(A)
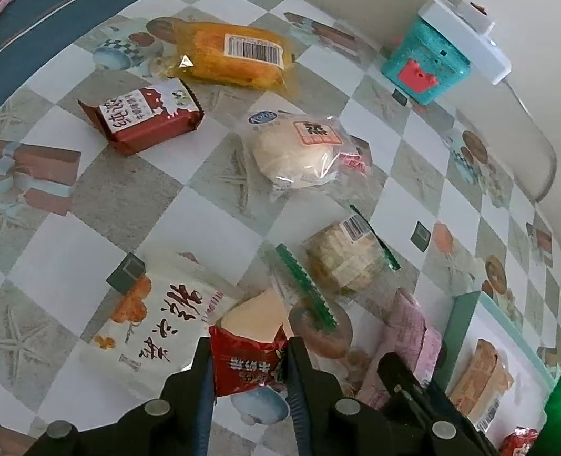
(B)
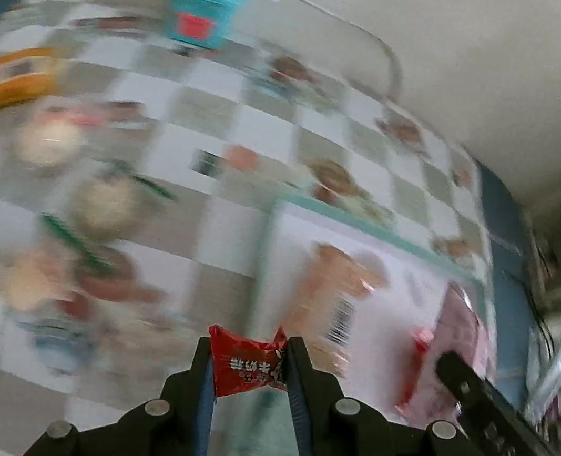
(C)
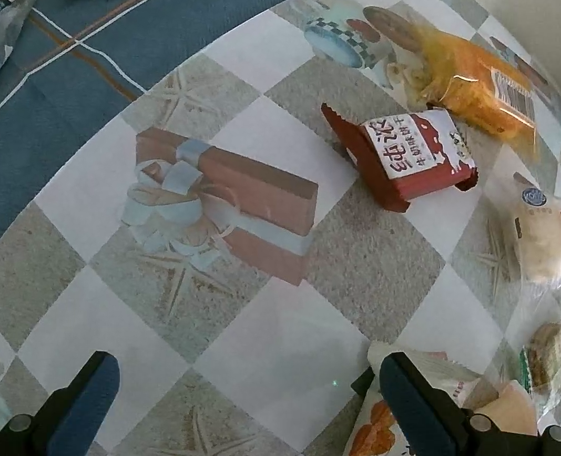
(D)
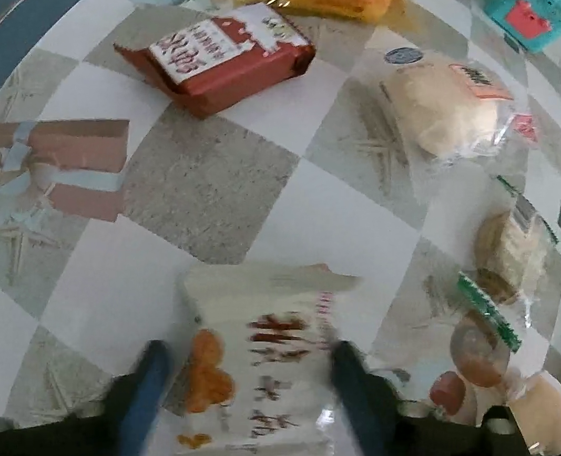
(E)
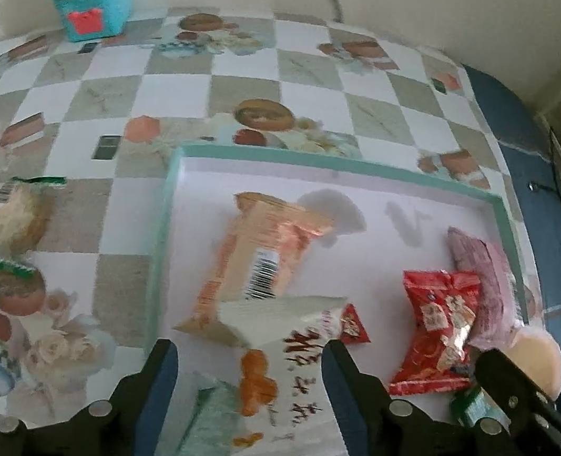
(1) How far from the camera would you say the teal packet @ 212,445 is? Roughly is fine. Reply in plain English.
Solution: The distance between the camera and the teal packet @ 212,445 comes out to 13 cm.
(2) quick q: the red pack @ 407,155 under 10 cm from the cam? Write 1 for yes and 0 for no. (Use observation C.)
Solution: 0
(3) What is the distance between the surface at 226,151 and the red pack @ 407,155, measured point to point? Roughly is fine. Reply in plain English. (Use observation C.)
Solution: Going straight from the surface at 226,151 to the red pack @ 407,155 covers 9 cm.
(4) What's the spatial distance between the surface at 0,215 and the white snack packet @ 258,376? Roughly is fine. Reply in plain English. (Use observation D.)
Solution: The segment joining the surface at 0,215 and the white snack packet @ 258,376 has a length of 14 cm.
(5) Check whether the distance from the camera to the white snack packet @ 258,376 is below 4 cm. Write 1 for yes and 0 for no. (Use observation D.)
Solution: 0
